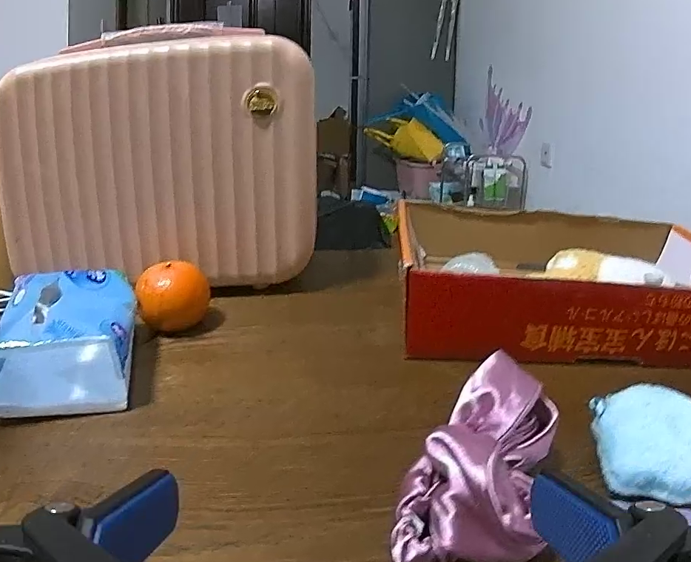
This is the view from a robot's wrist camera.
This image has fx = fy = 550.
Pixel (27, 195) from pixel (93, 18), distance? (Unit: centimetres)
Around 273.4 centimetres.
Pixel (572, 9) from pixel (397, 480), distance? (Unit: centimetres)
Around 183.8 centimetres.
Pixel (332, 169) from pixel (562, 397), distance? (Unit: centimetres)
Around 426.3 centimetres.
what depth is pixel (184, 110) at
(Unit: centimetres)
Roughly 44.2 centimetres.
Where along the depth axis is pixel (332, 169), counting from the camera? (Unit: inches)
Pixel (332, 169) sits about 176.6 inches away.
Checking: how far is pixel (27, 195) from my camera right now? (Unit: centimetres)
It's about 44.2 centimetres away.
